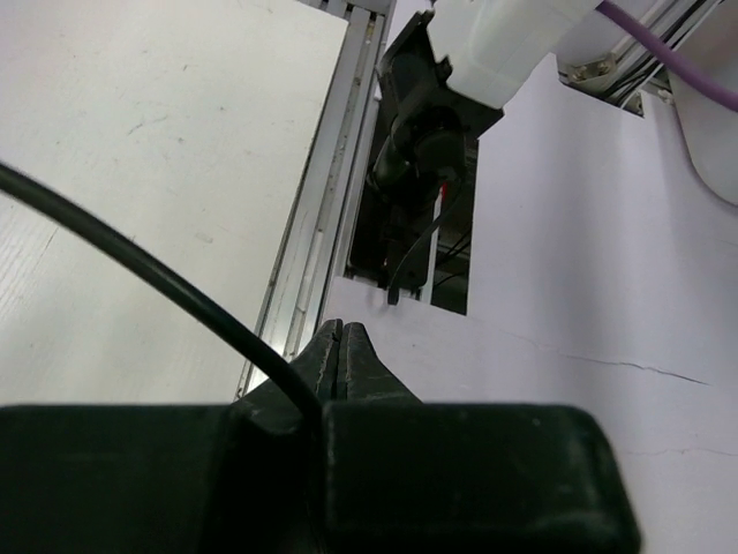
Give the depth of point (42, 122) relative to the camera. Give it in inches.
13.9 inches
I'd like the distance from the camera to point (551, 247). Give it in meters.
0.461 meters
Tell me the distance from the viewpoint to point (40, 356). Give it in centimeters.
28.9 centimeters
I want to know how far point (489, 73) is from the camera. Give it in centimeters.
27.2 centimeters
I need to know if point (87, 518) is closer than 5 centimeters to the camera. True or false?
true
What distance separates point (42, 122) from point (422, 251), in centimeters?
32.4 centimeters
